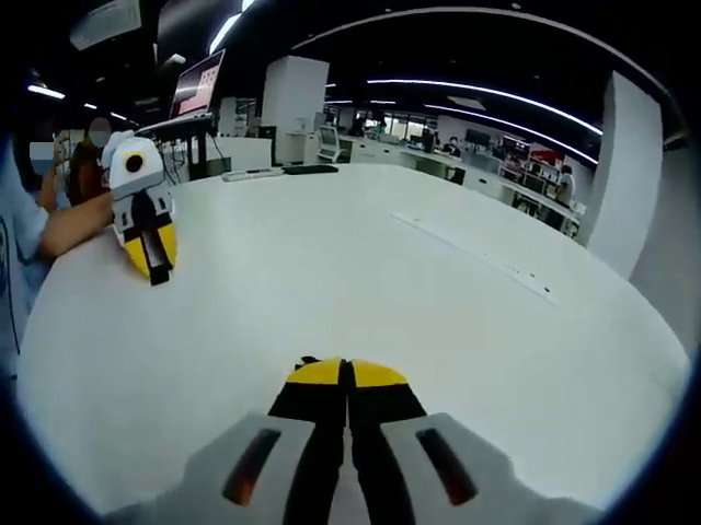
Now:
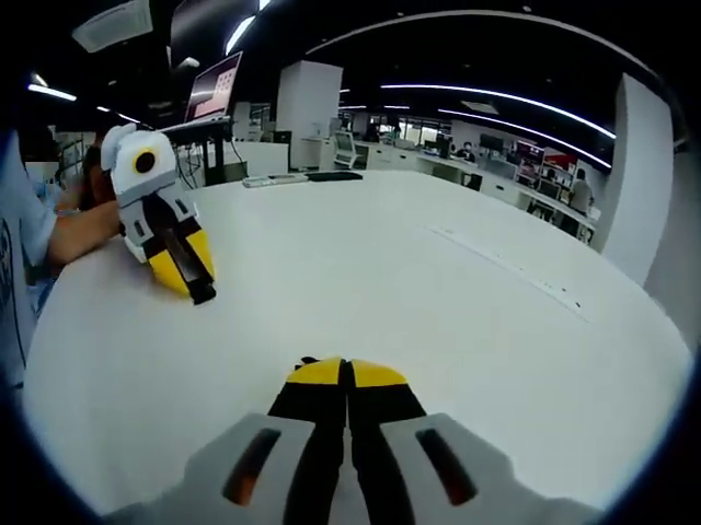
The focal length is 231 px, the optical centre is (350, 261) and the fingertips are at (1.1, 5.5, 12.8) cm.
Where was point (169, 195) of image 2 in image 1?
[154, 193]
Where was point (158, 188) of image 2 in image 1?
[146, 187]
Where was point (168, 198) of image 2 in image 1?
[153, 196]
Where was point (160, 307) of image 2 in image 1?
[148, 296]
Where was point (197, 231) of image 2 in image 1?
[168, 224]
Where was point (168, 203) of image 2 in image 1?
[152, 201]
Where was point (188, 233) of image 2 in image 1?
[160, 225]
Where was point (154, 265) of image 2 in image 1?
[130, 251]
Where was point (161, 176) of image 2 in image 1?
[148, 176]
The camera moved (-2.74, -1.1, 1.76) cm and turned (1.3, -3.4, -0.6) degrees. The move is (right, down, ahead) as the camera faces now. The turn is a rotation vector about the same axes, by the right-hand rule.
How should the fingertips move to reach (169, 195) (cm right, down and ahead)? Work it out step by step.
Match in image 1: (154, 193)
Lens distortion: too large to triangulate
Estimated depth ≈ 18.3 cm
Right of the camera ≈ -19.4 cm
Down from the camera ≈ -7.1 cm
From the fingertips = (right, down, depth) − fingertips = (-19.4, -7.1, 18.3) − (1.1, 5.5, 12.8) = (-20.5, -12.6, 5.5) cm
Would closing now pinch that exact spot? no
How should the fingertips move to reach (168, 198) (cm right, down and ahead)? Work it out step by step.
Match in image 1: (153, 196)
Lens distortion: too large to triangulate
Estimated depth ≈ 18.1 cm
Right of the camera ≈ -19.3 cm
Down from the camera ≈ -6.6 cm
From the fingertips = (right, down, depth) − fingertips = (-19.3, -6.6, 18.1) − (1.1, 5.5, 12.8) = (-20.4, -12.1, 5.3) cm
Would closing now pinch that exact spot? no
